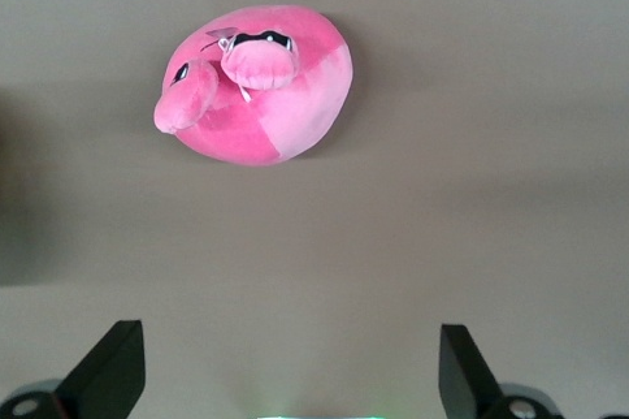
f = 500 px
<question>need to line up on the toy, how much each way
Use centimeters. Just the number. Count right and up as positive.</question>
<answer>(-4.0, 7.9)</answer>
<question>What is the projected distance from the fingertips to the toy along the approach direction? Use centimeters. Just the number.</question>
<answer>24.7</answer>
